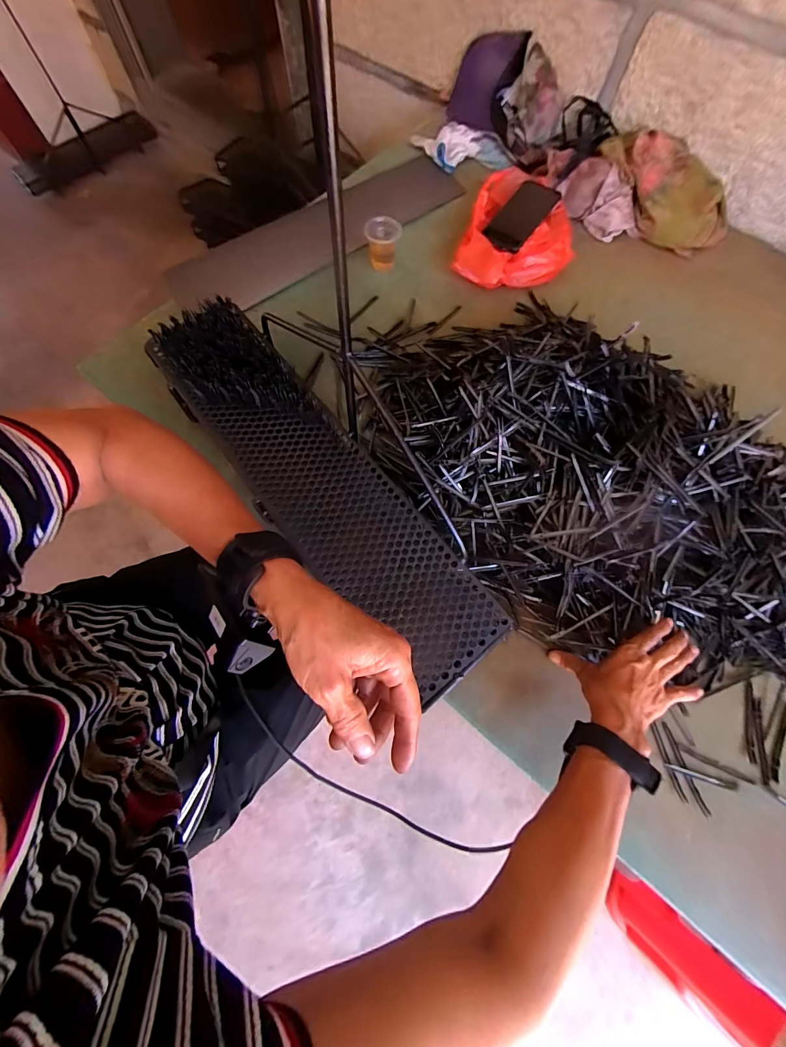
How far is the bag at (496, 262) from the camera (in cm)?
69.7
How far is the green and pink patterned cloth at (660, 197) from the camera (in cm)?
71.1
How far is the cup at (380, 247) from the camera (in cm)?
68.9
